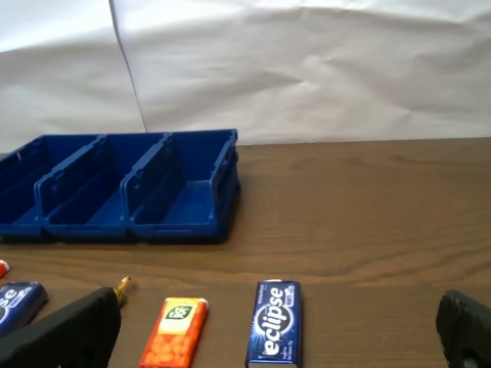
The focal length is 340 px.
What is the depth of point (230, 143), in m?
0.419
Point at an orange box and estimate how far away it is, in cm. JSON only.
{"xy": [171, 348], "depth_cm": 25.5}
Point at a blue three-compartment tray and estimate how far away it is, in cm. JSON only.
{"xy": [147, 184], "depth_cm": 39.2}
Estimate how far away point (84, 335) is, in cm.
8.0
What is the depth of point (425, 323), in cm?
28.0
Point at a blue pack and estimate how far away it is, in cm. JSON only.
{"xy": [275, 338], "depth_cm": 24.8}
